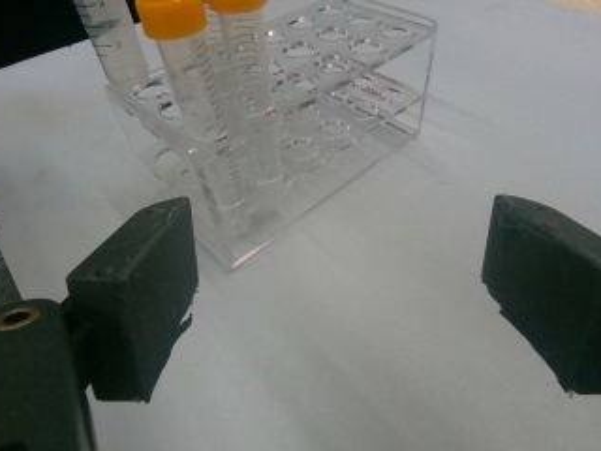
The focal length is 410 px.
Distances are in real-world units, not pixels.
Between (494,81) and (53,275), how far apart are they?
0.32 meters

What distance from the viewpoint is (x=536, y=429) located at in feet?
0.48

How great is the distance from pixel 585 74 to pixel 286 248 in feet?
0.89

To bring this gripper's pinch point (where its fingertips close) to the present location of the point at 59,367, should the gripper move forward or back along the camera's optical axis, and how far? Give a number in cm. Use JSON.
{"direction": "back", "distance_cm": 5.7}

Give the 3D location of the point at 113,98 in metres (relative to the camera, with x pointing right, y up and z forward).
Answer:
(-0.087, 0.059, 0.192)

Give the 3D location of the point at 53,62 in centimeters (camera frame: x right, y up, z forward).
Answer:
(-22.9, 15.1, 38.2)

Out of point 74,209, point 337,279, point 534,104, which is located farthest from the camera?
point 534,104

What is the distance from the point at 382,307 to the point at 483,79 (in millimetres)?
218

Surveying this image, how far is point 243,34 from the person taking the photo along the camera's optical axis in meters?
0.15

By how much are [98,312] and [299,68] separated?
165 millimetres

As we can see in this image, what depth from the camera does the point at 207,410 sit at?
0.16 m

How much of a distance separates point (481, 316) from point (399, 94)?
0.458 feet

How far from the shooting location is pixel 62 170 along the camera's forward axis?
0.27 m

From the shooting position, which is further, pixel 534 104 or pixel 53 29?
pixel 53 29

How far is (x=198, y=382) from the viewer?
0.17 metres

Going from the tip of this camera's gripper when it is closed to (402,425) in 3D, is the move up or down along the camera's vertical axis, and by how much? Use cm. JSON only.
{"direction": "down", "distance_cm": 6.8}

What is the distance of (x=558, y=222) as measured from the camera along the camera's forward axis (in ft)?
0.27

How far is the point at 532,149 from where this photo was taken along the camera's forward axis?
0.817 ft

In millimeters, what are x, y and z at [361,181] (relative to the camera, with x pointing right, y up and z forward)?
(36, 26, 241)

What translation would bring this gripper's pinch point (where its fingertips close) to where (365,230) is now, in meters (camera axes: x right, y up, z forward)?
(0.023, 0.004, 0.104)

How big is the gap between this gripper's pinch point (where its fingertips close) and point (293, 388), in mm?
79

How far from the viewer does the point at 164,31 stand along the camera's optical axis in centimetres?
12.8

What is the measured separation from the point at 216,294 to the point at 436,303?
4.04 inches

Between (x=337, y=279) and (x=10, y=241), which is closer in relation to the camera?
(x=337, y=279)

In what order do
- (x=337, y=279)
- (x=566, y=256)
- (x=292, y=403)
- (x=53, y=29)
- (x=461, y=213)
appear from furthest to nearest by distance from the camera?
(x=53, y=29)
(x=461, y=213)
(x=337, y=279)
(x=292, y=403)
(x=566, y=256)

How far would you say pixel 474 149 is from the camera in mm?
253

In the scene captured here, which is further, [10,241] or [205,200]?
[10,241]
